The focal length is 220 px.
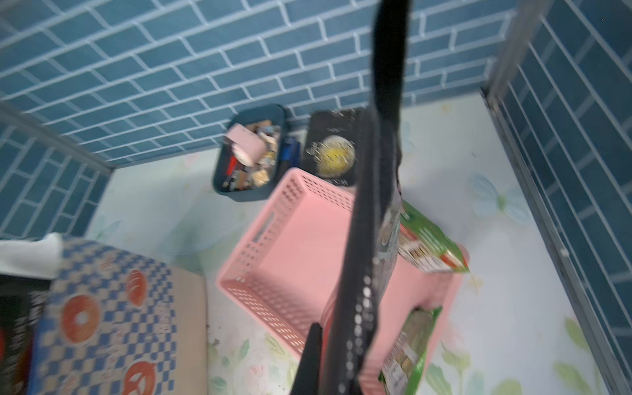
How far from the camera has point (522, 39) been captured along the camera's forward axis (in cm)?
42.7

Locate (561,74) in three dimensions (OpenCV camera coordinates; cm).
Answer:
(40.9, -20.6, 37.5)

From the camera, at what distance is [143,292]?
332 millimetres

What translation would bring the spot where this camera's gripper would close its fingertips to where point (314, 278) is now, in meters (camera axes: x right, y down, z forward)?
(-0.009, 0.086, 0.344)

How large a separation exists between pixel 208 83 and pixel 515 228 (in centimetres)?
71.0

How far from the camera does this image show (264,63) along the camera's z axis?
1.630ft

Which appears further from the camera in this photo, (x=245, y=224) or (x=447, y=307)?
(x=245, y=224)

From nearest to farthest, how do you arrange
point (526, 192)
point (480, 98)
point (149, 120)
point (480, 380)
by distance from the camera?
point (480, 380) < point (526, 192) < point (480, 98) < point (149, 120)

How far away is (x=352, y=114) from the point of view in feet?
1.834

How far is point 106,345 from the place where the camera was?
0.264 metres

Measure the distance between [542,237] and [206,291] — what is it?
649mm

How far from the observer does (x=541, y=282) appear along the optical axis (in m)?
0.353

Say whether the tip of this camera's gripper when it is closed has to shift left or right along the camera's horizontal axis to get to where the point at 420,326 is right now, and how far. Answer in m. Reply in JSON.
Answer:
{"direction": "right", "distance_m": 0.136}

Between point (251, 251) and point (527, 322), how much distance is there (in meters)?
0.472

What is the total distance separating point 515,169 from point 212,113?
0.725 m

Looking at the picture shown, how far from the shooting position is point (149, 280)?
13.76 inches

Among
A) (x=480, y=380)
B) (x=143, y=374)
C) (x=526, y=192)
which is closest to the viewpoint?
(x=143, y=374)

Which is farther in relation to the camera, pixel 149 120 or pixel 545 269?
pixel 149 120

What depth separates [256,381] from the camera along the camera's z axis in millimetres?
393

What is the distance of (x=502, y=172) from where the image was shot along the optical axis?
43.5cm

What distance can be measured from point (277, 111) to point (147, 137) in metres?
0.445

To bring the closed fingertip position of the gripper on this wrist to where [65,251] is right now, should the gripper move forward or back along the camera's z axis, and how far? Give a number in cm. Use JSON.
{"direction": "forward", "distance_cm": 15.5}

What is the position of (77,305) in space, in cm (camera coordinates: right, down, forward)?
(-27.0, 10.4, 24.6)

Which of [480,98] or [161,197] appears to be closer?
[480,98]

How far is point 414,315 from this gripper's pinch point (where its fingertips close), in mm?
316

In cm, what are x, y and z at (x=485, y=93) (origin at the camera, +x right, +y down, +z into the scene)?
(39.3, -24.7, 52.5)

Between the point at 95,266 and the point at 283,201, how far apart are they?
0.956 ft
